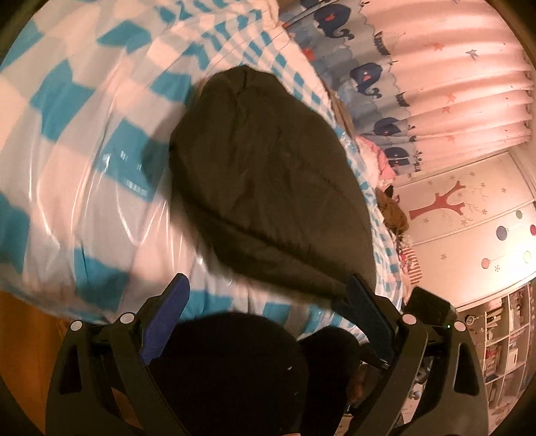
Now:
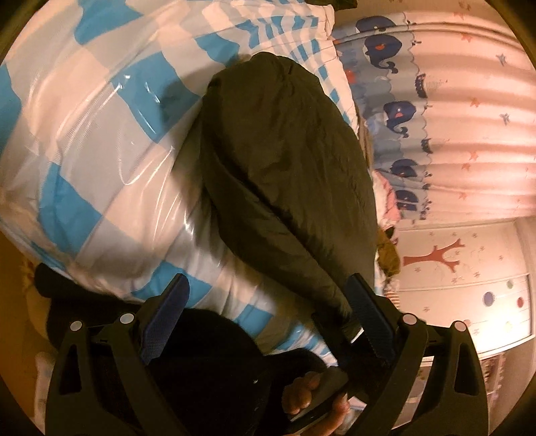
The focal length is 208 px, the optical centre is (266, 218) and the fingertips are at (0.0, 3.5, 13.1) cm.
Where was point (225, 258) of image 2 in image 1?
[236, 275]
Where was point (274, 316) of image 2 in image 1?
[293, 306]
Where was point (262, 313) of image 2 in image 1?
[281, 306]
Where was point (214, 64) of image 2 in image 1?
[174, 107]
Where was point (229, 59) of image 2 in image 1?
[186, 94]
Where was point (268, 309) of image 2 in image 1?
[285, 302]
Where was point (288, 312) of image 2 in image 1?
[304, 301]
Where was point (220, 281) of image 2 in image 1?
[237, 292]
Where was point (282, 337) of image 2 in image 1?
[306, 320]
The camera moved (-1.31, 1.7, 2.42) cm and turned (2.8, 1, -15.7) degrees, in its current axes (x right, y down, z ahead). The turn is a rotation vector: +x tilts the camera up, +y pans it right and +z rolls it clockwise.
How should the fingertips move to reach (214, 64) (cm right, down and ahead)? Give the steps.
Same point in image 1: (174, 107)
Lens distortion: too large to triangulate
Depth by eye ~ 14.4 cm
Right of the camera ~ -4.6 cm
Down from the camera ~ -13.6 cm
From the fingertips = (right, down, depth) - fingertips = (-4.6, -13.6, 14.4) - (0.0, 3.5, 13.1) = (-4.6, -17.1, 1.3) cm
Is that point where the fingertips would close? no
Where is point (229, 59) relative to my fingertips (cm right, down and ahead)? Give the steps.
Same point in image 1: (186, 94)
Lens distortion: too large to triangulate
Depth by eye ~ 16.3 cm
Right of the camera ~ -3.8 cm
Down from the camera ~ -16.0 cm
From the fingertips = (right, down, depth) - fingertips = (-3.8, -16.0, 16.3) - (0.0, 3.5, 13.1) = (-3.8, -19.5, 3.2) cm
Is that point where the fingertips would close? no
